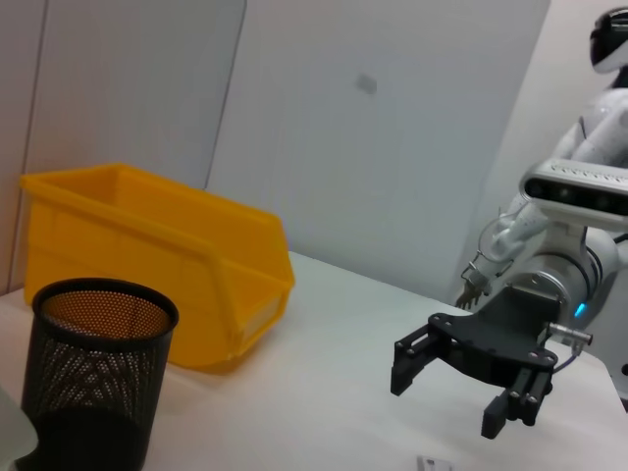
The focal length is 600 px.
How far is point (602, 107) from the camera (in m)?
1.772
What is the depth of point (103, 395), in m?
0.336
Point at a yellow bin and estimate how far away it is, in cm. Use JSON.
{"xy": [112, 221], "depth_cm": 48.6}
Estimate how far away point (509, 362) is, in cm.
40.1
